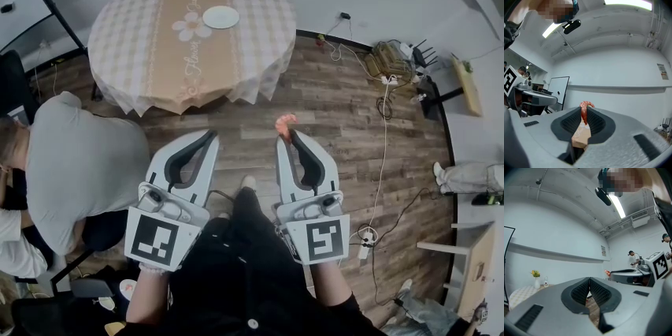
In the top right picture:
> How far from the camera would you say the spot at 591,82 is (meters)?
Depth: 1.334 meters.
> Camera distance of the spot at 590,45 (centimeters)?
It's 169.5 centimeters away.
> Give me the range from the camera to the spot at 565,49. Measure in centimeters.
188.9 centimeters.
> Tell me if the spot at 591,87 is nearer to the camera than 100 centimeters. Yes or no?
no
